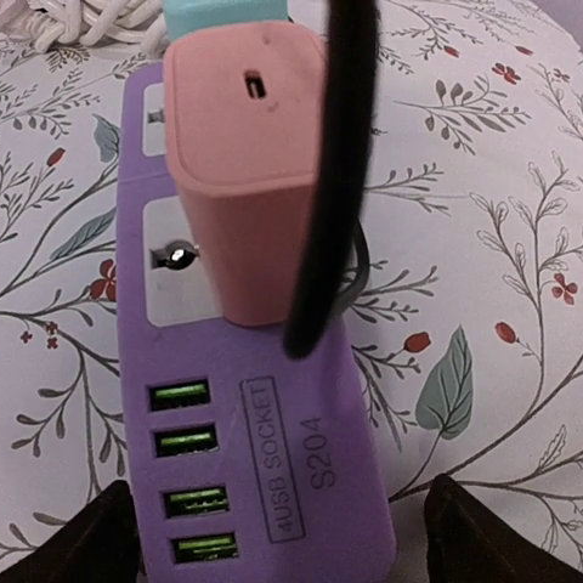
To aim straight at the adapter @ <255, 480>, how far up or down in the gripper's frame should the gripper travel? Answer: Up by 24 mm.
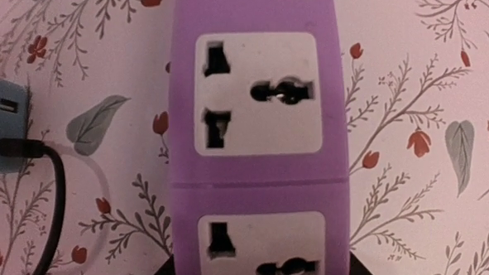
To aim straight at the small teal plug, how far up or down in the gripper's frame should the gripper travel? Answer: Up by 56 mm.
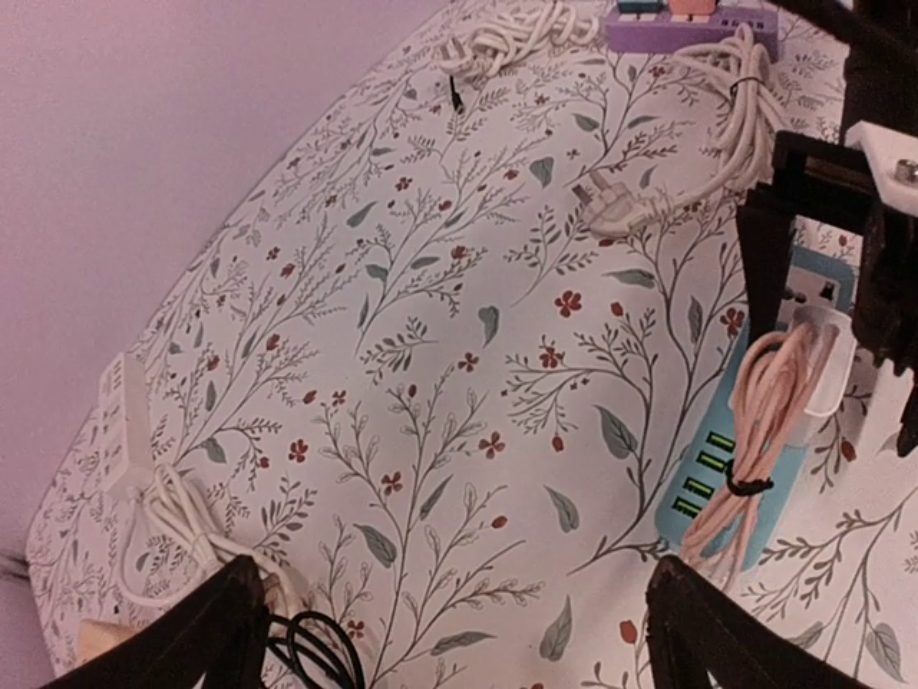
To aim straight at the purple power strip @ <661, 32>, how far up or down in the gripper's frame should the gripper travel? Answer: Up by 184 mm.
